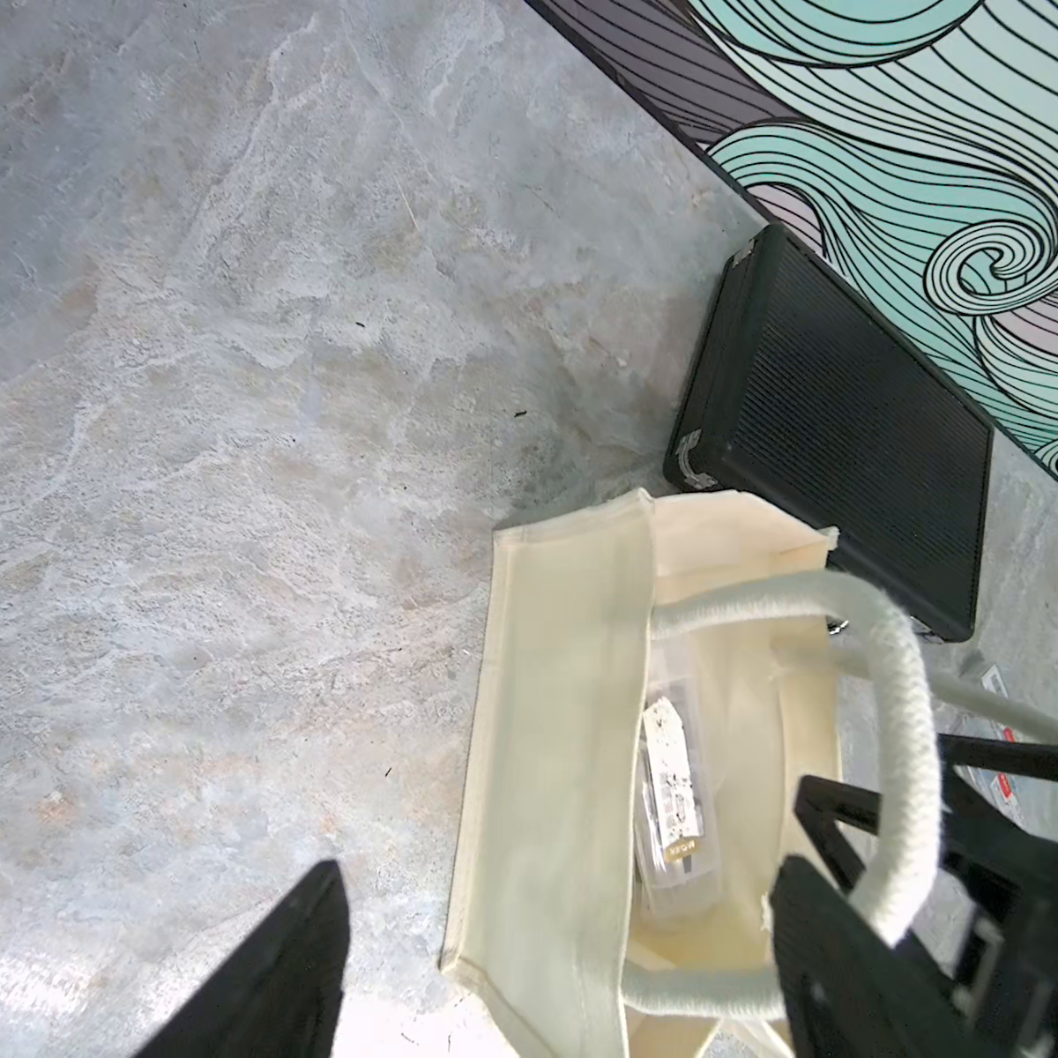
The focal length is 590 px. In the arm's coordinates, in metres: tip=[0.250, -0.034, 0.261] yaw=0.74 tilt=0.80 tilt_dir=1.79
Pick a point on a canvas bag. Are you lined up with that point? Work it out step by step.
Canvas bag: at (598, 575)
Spot straight below the gripper: (341, 731)
Error right in the picture ≈ 0.092 m
Error up in the picture ≈ 0.069 m
Picture right, in the arm's axes = (cos(yaw), sin(yaw)) = (cos(0.74), sin(0.74)) = (0.738, 0.674)
Picture up, in the arm's axes = (-sin(yaw), cos(yaw)) = (-0.674, 0.738)
Move = error right · picture right + error up · picture up = 0.092 · (0.738, 0.674) + 0.069 · (-0.674, 0.738) = (0.021, 0.113) m
Goal = tip + move = (0.250, -0.034) + (0.021, 0.113) = (0.271, 0.079) m
Distance to move = √(0.021² + 0.113²) = 0.115 m
Lined up (within 0.02 m)? 0.115 ≥ 0.02, so no
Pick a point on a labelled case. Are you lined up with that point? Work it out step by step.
Labelled case: at (821, 416)
Spot straight below the gripper: (341, 731)
Error right in the picture ≈ 0.328 m
Error up in the picture ≈ 0.207 m
Picture right, in the arm's axes = (cos(yaw), sin(yaw)) = (cos(0.74), sin(0.74)) = (0.738, 0.674)
Picture up, in the arm's axes = (-sin(yaw), cos(yaw)) = (-0.674, 0.738)
Move = error right · picture right + error up · picture up = 0.328 · (0.738, 0.674) + 0.207 · (-0.674, 0.738) = (0.103, 0.374) m
Goal = tip + move = (0.250, -0.034) + (0.103, 0.374) = (0.353, 0.340) m
Distance to move = √(0.103² + 0.374²) = 0.388 m
Lined up (within 0.02 m)? 0.388 ≥ 0.02, so no
